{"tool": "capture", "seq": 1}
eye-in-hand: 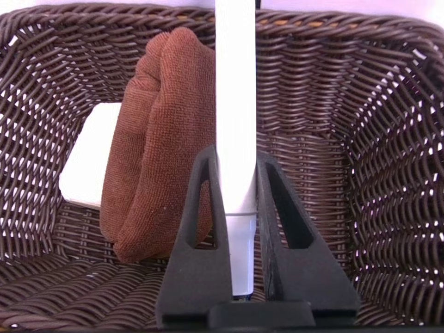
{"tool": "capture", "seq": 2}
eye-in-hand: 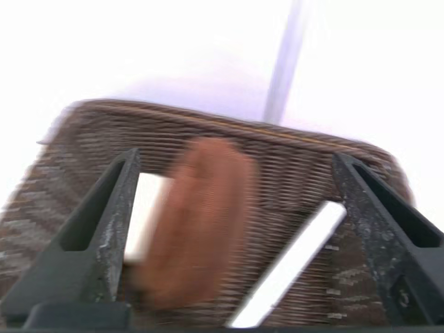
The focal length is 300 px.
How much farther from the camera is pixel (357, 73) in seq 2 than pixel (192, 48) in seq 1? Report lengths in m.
0.060 m
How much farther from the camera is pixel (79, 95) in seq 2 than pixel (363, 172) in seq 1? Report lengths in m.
0.062 m
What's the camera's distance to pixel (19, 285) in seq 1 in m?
0.169 m
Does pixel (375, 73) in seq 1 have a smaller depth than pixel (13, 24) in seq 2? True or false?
True
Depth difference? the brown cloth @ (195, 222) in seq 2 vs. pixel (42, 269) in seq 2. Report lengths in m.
0.162 m
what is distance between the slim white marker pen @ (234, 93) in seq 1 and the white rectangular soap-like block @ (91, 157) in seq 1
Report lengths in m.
0.145 m
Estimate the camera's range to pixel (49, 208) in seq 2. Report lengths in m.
0.227 m
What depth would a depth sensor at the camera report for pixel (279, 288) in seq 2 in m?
0.286 m
